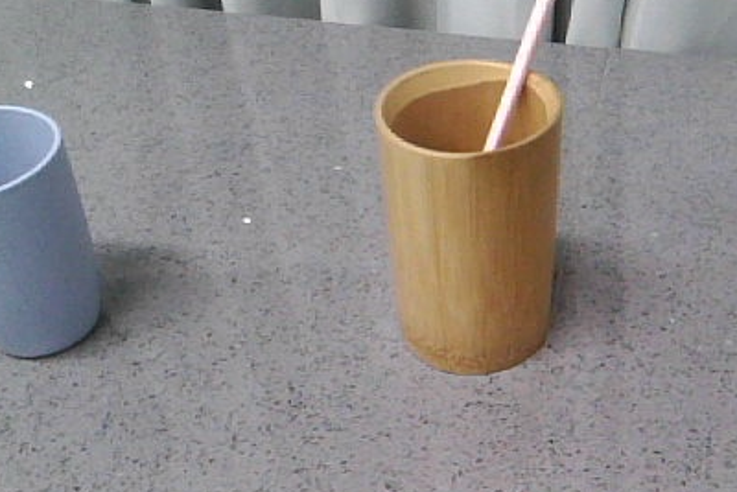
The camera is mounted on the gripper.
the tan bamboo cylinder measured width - 3 inches
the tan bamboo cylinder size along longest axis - 6 inches
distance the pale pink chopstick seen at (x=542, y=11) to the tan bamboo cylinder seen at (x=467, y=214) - 4 inches
